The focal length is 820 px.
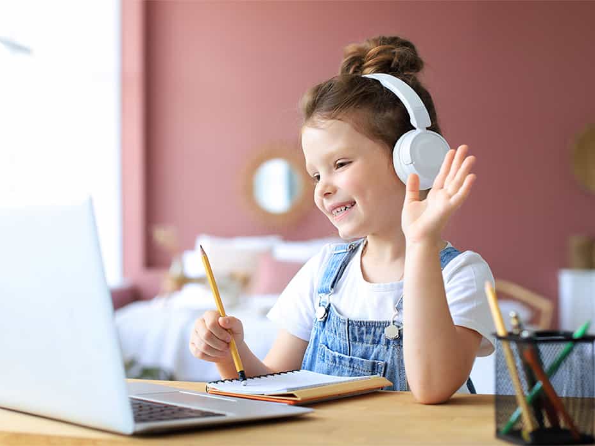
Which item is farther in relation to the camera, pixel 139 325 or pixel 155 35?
pixel 155 35

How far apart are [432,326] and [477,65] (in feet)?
16.5

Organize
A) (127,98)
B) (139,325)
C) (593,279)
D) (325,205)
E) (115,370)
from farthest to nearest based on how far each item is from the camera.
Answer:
(127,98) → (593,279) → (139,325) → (325,205) → (115,370)

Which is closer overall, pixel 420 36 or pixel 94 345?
pixel 94 345

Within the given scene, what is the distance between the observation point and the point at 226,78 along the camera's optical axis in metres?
6.19

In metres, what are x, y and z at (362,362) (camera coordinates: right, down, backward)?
(0.10, 0.22, -1.30)

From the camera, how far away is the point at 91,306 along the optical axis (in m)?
0.80

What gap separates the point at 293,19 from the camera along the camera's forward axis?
19.9 ft

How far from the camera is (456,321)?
1141 mm

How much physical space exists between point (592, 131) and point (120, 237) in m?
3.51

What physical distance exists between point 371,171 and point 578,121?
4688mm

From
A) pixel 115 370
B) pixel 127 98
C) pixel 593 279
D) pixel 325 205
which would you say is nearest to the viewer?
pixel 115 370

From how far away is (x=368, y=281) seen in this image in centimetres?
142

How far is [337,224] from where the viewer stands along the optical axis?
1.32m

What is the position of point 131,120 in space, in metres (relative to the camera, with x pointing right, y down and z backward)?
(-1.26, -0.78, -6.25)

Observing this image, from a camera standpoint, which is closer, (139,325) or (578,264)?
(139,325)

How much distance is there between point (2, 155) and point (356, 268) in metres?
4.22

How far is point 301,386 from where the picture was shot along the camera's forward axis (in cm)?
104

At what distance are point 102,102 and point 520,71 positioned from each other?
308cm

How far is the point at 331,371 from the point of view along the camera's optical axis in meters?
1.35

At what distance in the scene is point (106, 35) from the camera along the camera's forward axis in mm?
6198

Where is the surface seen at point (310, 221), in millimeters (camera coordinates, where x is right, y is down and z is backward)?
(99, -9, -5964)

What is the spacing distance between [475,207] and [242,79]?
1984mm
